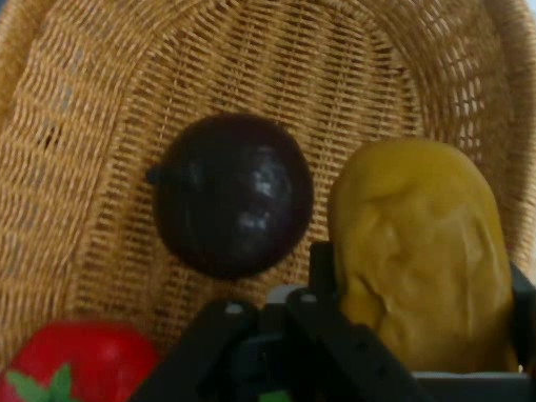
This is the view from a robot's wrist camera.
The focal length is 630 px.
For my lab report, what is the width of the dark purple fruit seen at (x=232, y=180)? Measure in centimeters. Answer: About 7.6 centimeters.
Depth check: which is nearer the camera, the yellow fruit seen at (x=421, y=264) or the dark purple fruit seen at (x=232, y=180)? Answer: The yellow fruit.
